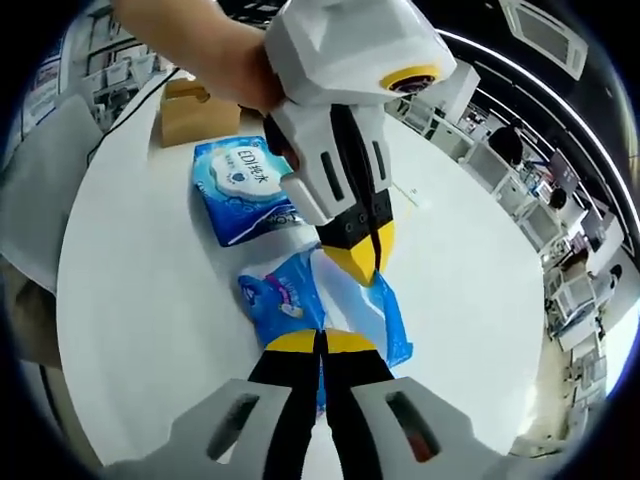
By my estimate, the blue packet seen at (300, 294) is 13.3 cm from the camera.
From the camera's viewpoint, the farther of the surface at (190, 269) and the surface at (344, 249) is the surface at (190, 269).
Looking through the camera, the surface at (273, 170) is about 23.4 cm away.
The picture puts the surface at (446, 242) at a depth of 31.9 cm.
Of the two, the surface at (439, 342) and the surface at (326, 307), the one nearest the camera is the surface at (326, 307).
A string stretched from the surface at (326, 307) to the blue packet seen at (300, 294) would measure 1.9 cm.
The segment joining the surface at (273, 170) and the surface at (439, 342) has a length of 28.0 cm.
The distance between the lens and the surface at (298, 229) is 24.4 cm.
